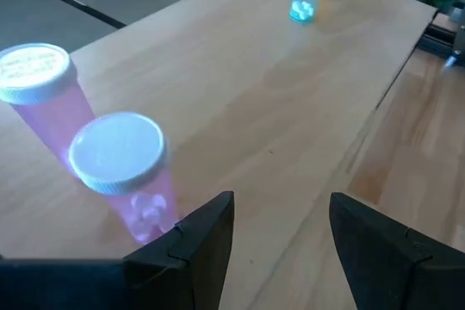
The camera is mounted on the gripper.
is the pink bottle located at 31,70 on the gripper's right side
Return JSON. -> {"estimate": false}
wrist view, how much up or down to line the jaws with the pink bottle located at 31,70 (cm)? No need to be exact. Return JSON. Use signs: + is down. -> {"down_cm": -5}
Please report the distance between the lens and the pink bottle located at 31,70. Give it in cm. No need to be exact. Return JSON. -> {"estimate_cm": 10}
